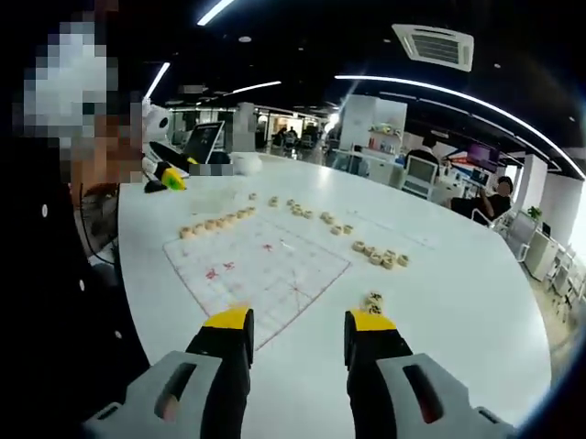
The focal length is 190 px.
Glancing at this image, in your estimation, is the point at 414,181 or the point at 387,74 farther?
the point at 387,74

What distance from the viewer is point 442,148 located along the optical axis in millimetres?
4018

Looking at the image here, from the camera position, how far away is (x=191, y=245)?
33.5cm

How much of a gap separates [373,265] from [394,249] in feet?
0.326

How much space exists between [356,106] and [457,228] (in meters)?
4.777

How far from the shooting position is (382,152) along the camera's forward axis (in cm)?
343.7

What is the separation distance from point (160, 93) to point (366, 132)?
5874mm

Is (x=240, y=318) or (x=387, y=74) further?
(x=387, y=74)

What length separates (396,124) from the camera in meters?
3.222

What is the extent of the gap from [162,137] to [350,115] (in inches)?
200.65

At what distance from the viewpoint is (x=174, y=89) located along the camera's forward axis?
3.828 m

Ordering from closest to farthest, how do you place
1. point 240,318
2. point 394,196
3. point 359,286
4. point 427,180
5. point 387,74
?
point 240,318, point 359,286, point 394,196, point 427,180, point 387,74

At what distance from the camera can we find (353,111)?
14.022ft

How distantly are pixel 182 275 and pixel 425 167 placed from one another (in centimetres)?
275.1

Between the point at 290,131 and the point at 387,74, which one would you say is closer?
the point at 387,74

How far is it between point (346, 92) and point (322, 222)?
209.05 inches

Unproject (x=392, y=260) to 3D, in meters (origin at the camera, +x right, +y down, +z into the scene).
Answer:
(0.195, 0.081, 0.337)

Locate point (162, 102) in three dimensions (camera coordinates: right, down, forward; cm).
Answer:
(-406.6, -361.7, 413.8)

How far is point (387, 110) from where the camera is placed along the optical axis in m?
3.325

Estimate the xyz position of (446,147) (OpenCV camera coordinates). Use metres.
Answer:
(4.350, -2.089, 3.952)

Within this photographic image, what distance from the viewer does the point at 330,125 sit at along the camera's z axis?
483.8cm

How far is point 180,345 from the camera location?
15.7 cm

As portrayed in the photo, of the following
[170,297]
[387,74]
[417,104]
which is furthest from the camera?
[417,104]
